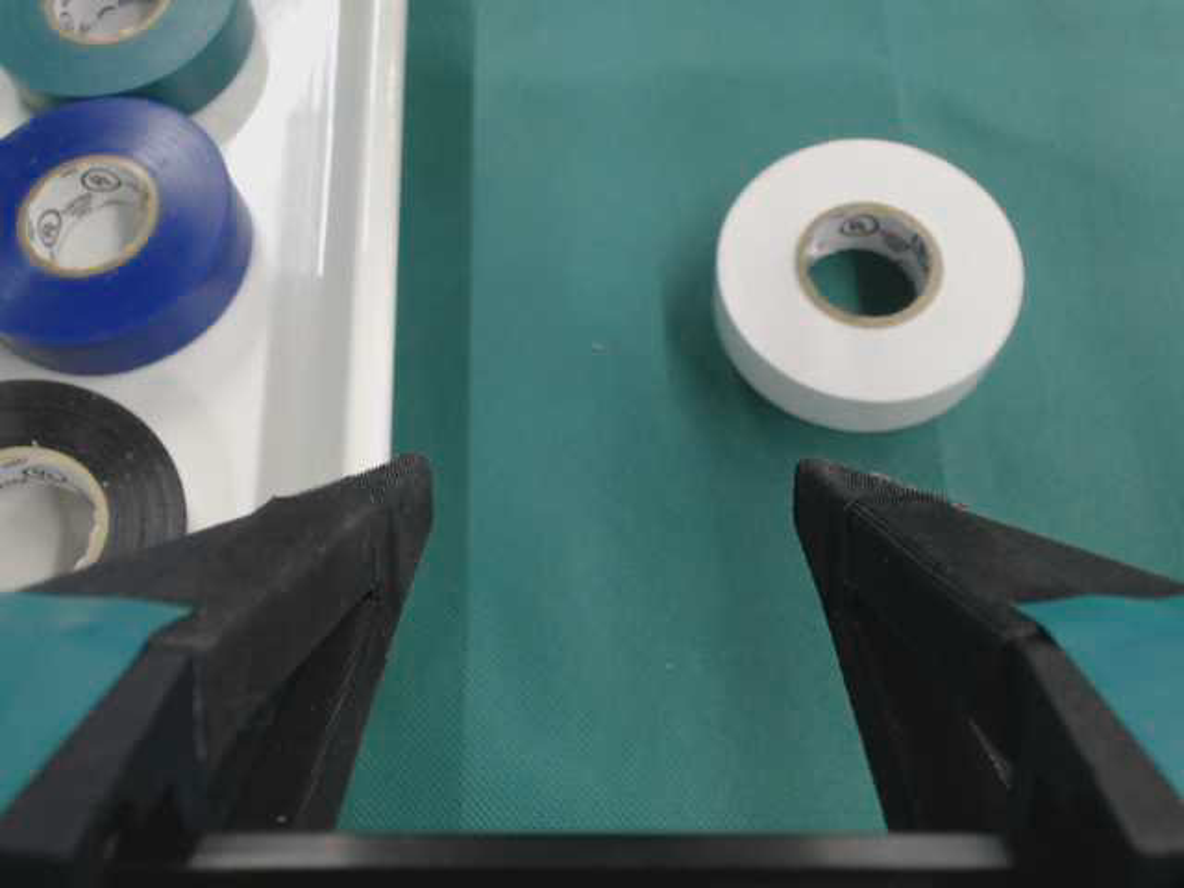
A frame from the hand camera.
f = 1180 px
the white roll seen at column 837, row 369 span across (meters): 0.07
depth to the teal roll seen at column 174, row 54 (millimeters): 328
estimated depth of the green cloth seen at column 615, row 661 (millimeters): 275
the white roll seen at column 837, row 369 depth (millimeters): 283
